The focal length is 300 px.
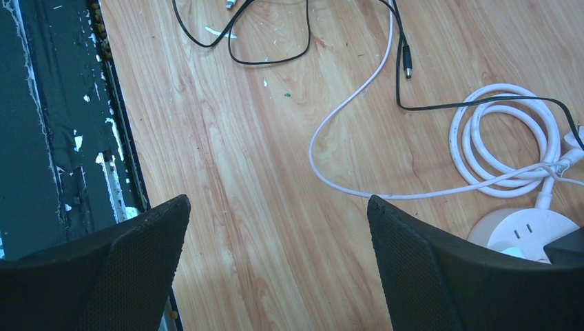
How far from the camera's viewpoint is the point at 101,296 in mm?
80

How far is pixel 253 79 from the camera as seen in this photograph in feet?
0.970

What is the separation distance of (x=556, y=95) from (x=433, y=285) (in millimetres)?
342

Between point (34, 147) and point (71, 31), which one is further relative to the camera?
point (71, 31)

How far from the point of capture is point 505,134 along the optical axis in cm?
29.6

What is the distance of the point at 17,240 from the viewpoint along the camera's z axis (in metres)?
0.259

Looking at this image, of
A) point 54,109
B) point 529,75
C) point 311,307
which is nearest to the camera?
point 311,307

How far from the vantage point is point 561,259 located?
23.6 centimetres

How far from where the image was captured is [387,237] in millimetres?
119

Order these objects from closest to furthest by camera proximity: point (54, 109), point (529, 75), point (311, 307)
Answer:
point (311, 307)
point (54, 109)
point (529, 75)

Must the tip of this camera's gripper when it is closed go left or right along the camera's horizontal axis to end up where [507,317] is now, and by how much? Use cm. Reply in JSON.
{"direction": "right", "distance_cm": 4.8}

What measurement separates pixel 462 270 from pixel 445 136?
258 millimetres

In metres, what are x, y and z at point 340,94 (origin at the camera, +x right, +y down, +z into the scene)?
(0.051, -0.070, 0.297)

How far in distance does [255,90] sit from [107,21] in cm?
17.0

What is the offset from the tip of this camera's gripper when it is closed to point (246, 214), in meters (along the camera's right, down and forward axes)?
(-0.033, 0.027, 0.125)

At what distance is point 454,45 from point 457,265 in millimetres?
313

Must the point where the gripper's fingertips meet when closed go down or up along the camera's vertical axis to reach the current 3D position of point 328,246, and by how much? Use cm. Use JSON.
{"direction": "down", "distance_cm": 5.6}

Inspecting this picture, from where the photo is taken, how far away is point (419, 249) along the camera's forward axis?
89mm

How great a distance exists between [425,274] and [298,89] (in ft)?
0.780

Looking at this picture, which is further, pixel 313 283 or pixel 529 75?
pixel 529 75

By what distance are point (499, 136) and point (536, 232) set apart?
0.097m

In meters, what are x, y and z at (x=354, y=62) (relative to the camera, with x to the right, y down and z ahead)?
(0.067, -0.104, 0.303)

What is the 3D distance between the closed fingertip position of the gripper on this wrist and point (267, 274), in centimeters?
14.2

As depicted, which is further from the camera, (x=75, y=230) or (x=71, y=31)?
(x=71, y=31)

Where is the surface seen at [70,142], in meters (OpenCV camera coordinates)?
(-0.208, -0.020, 0.279)

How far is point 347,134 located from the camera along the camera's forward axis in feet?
0.951

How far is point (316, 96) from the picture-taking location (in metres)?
0.295
